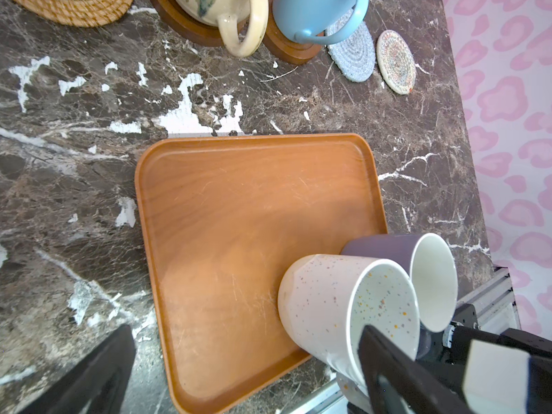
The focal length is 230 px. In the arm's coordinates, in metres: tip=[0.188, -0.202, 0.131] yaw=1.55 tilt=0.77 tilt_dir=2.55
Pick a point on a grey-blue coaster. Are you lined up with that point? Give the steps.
Grey-blue coaster: at (354, 53)
Going straight down, the gripper lands at: (176, 290)
Gap right in the image ≈ 0.245 m
Gap up in the image ≈ 0.297 m
Image right, in the arm's axes = (cos(yaw), sin(yaw)) = (cos(1.55), sin(1.55)) = (0.021, 1.000)
Image up, in the arm's axes = (-sin(yaw), cos(yaw)) = (-1.000, 0.021)
Move = gap right × image right + gap up × image up = 0.245 × (0.021, 1.000) + 0.297 × (-1.000, 0.021) = (-0.292, 0.251) m
Target = tip + move = (0.188, -0.202) + (-0.292, 0.251) = (-0.104, 0.049) m
Distance to move = √((-0.292)² + 0.251²) = 0.385 m
Lined up (within 0.02 m)? 0.385 ≥ 0.02, so no
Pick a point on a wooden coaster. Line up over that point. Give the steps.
Wooden coaster: at (296, 53)
Going straight down, the gripper lands at: (176, 290)
Gap right in the image ≈ 0.131 m
Gap up in the image ≈ 0.252 m
Image right, in the arm's axes = (cos(yaw), sin(yaw)) = (cos(1.55), sin(1.55)) = (0.021, 1.000)
Image up, in the arm's axes = (-sin(yaw), cos(yaw)) = (-1.000, 0.021)
Move = gap right × image right + gap up × image up = 0.131 × (0.021, 1.000) + 0.252 × (-1.000, 0.021) = (-0.249, 0.136) m
Target = tip + move = (0.188, -0.202) + (-0.249, 0.136) = (-0.061, -0.066) m
Distance to move = √((-0.249)² + 0.136²) = 0.284 m
Already lined up (within 0.02 m)? 0.284 ≥ 0.02, so no
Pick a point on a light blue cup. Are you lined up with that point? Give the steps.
Light blue cup: at (302, 14)
Going straight down, the gripper lands at: (176, 290)
Gap right in the image ≈ 0.112 m
Gap up in the image ≈ 0.262 m
Image right, in the arm's axes = (cos(yaw), sin(yaw)) = (cos(1.55), sin(1.55)) = (0.021, 1.000)
Image up, in the arm's axes = (-sin(yaw), cos(yaw)) = (-1.000, 0.021)
Move = gap right × image right + gap up × image up = 0.112 × (0.021, 1.000) + 0.262 × (-1.000, 0.021) = (-0.260, 0.118) m
Target = tip + move = (0.188, -0.202) + (-0.260, 0.118) = (-0.072, -0.084) m
Distance to move = √((-0.260)² + 0.118²) = 0.286 m
Lined up (within 0.02 m)? 0.286 ≥ 0.02, so no
